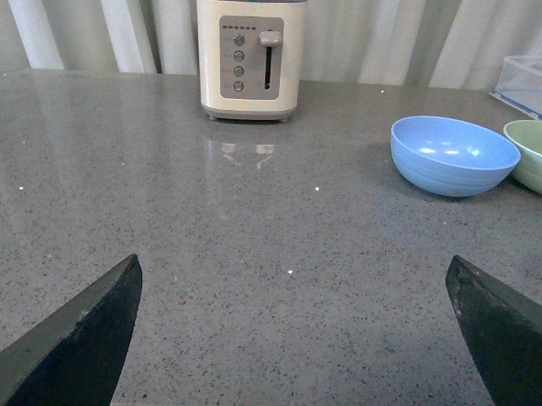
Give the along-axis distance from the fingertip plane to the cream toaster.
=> 44.2 cm
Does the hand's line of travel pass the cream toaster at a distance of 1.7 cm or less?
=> No
